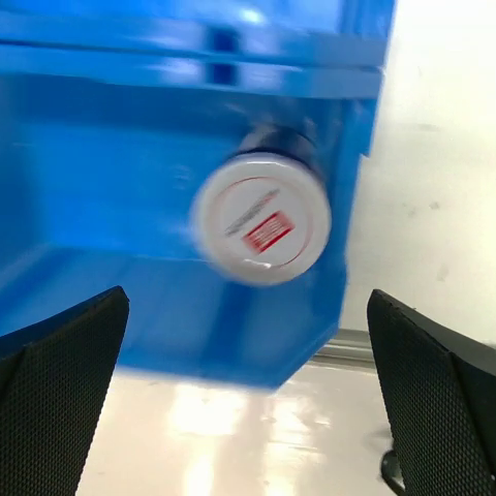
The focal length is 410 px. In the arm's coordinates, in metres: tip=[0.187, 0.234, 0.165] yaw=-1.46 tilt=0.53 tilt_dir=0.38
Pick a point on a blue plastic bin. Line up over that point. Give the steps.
Blue plastic bin: at (75, 152)
Going straight down, the gripper lands at: (264, 255)
Error right in the picture: about -0.146 m
Error up in the picture: about 0.032 m
Picture right, in the arm's axes = (cos(yaw), sin(yaw)) = (cos(-1.46), sin(-1.46)) = (0.111, -0.994)
Picture up, in the arm's axes = (-sin(yaw), cos(yaw)) = (0.994, 0.111)
Move = error right * picture right + error up * picture up = -0.146 * (0.111, -0.994) + 0.032 * (0.994, 0.111) = (0.016, 0.149) m
Target = tip + move = (0.187, 0.234) + (0.016, 0.149) = (0.203, 0.383) m
Distance to move = sqrt(0.016^2 + 0.149^2) = 0.150 m
Lined up before the move (within 0.02 m)? 0.150 >= 0.02, so no
